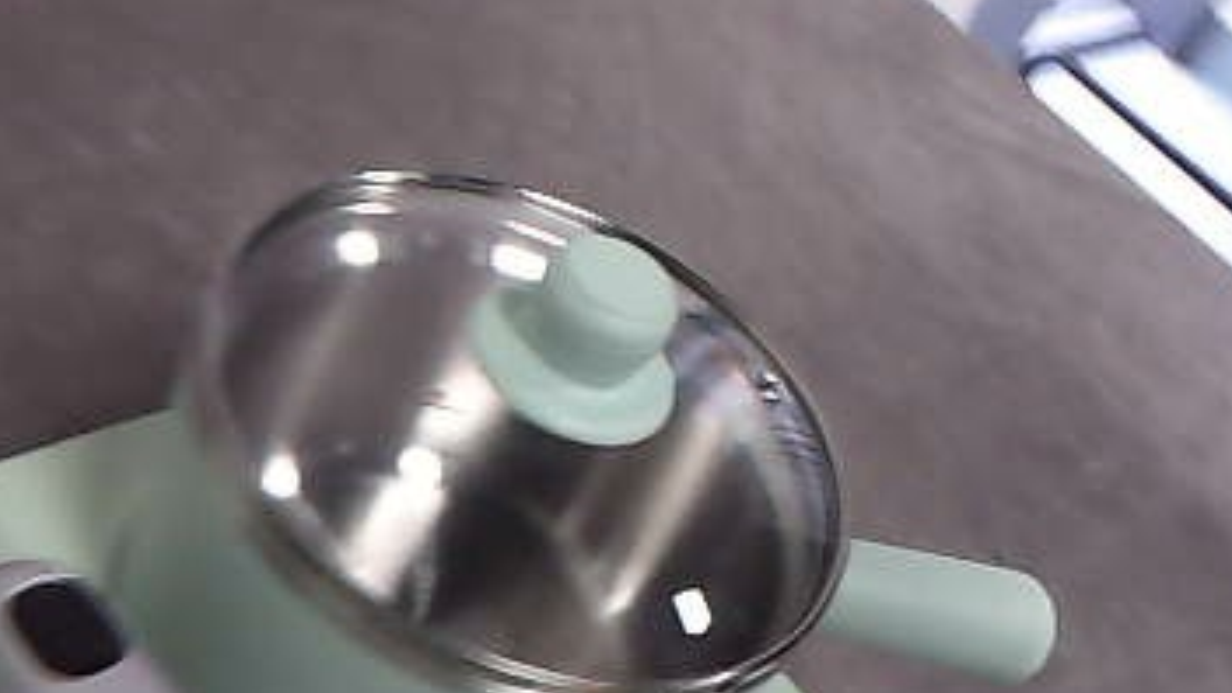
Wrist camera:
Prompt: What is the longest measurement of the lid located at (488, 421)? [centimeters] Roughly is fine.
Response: About 15 centimeters

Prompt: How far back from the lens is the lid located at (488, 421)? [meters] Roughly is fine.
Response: About 0.35 meters

